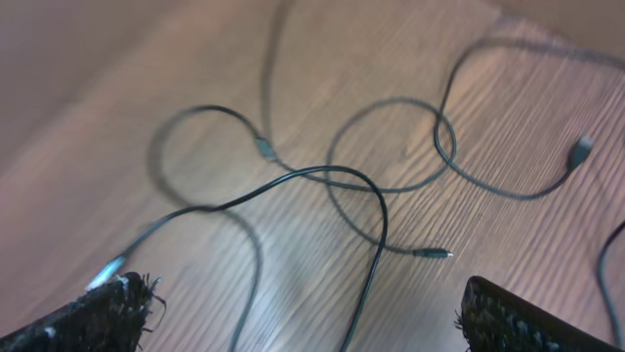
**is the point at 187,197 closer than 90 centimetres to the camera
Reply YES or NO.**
YES

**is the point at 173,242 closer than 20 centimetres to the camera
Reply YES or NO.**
NO

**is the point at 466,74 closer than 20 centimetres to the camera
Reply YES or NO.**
NO

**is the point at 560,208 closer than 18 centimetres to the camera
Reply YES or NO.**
NO

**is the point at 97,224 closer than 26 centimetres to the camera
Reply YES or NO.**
NO

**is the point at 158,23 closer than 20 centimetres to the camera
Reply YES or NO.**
NO

